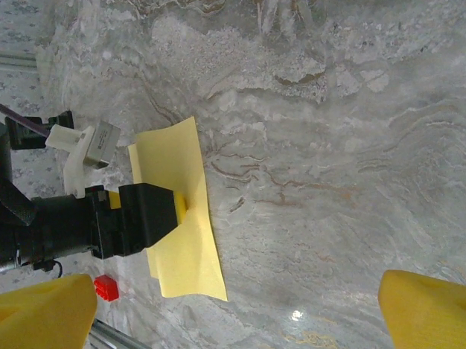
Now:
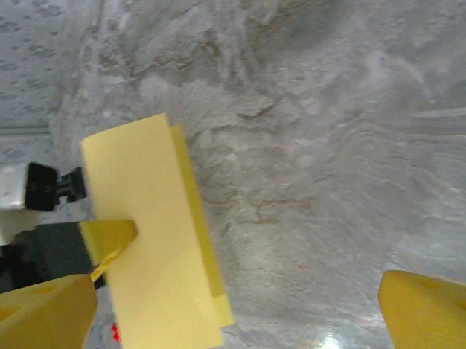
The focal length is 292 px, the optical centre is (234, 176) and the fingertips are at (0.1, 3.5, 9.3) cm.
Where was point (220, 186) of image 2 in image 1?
[238, 157]
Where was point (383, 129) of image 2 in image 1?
out of view
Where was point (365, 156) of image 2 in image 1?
[436, 151]
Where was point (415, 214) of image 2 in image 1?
out of view
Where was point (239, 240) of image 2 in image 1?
[252, 219]
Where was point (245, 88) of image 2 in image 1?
[289, 46]
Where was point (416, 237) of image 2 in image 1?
out of view
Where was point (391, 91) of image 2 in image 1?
out of view
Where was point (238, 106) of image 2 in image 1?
[277, 67]
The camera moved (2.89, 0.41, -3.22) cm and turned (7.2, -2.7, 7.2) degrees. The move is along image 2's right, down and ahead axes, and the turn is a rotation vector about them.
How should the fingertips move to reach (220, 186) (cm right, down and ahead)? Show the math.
In image 1: (238, 157)
Lens distortion: small
Without the rotation = (238, 157) rotated by (-7.2, 2.7, -7.2) degrees = (252, 192)
Shift in x = 252 − 220 = 32 px
Pixels from centre = 252 − 234 = 18 px
Depth = (focal length × move right − pixels from centre × move ahead) / shift = (292 × 2.89 − 18 × (-3.22)) / 32 = (843.88 − (-57.96)) / 32 = 901.84 / 32 = 28.2 cm
Right of the camera = (x − centre x) × depth / focal length = (220 − 234) × 28.2 / 292 = -1.4 cm
Down from the camera = (y − centre y) × depth / focal length = (186 − 176) × 28.2 / 292 = 1.0 cm
Offset = (right, down, depth) − fingertips = (-1.4, 1.0, 28.2) − (0.1, 3.5, 9.3) = (-1.5, -2.5, 18.9) cm
Between the fingers? no
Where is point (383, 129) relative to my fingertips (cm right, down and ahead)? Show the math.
In image 1: out of view, so can't triangulate
Estimated depth ≈ 16.5 cm
Right of the camera = (x − centre x) × depth / focal length = (383 − 234) × 16.5 / 292 = 8.4 cm
Down from the camera = (y − centre y) × depth / focal length = (129 − 176) × 16.5 / 292 = -2.7 cm
Offset = (right, down, depth) − fingertips = (8.4, -2.7, 16.5) − (0.1, 3.5, 9.3) = (8.3, -6.2, 7.2) cm
Between the fingers? no
